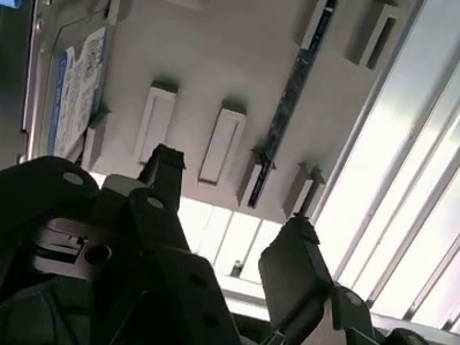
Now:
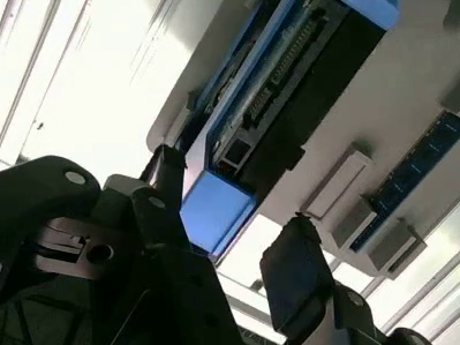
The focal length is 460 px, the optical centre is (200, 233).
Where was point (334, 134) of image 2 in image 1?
[200, 98]
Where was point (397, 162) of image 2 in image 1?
[274, 109]
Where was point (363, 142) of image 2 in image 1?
[232, 98]
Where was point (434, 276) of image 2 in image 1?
[364, 213]
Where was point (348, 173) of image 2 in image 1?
[225, 133]
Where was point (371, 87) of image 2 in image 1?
[218, 43]
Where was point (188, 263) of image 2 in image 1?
on the gripper
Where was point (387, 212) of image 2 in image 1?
[270, 162]
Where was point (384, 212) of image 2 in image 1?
[268, 163]
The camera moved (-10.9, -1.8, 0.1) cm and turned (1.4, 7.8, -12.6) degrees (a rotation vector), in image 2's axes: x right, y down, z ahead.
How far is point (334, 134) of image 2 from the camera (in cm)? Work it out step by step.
In image 1: (200, 98)
Lens distortion: small
With the camera's turn undone = (200, 98) rotated by (-1.4, -7.8, 12.6) degrees = (166, 106)
Disparity in x = 166 - 334 = -168 px
Pixels from centre = 166 - 200 = -34 px
Depth = (focal length * move right - pixels from centre * move ahead) / disparity = (460 * (-10.9) - (-34) * 0.1) / (-168) = (-5014 - (-3.4)) / (-168) = -5010.6 / (-168) = 29.8 cm
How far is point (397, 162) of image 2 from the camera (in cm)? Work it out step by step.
In image 1: (274, 109)
Lens distortion: small
With the camera's turn undone = (274, 109) rotated by (-1.4, -7.8, 12.6) degrees = (234, 135)
Disparity in x = 234 - 397 = -163 px
Pixels from centre = 234 - 200 = 34 px
Depth = (focal length * move right - pixels from centre * move ahead) / disparity = (460 * (-10.9) - 34 * 0.1) / (-163) = (-5014 - 3.4) / (-163) = -5017.4 / (-163) = 30.8 cm
